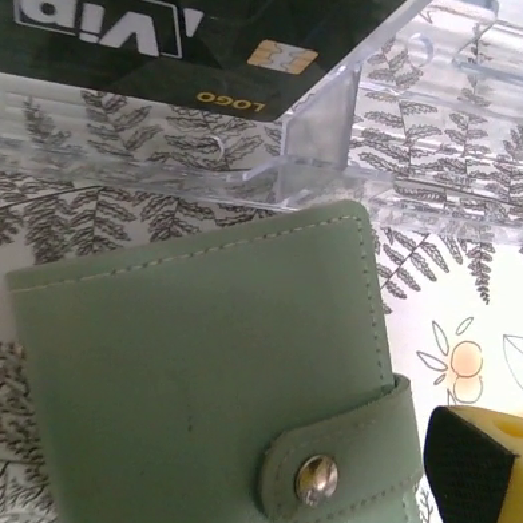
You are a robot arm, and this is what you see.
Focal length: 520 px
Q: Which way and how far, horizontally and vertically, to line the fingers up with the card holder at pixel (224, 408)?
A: right 4 millimeters, up 3 millimeters
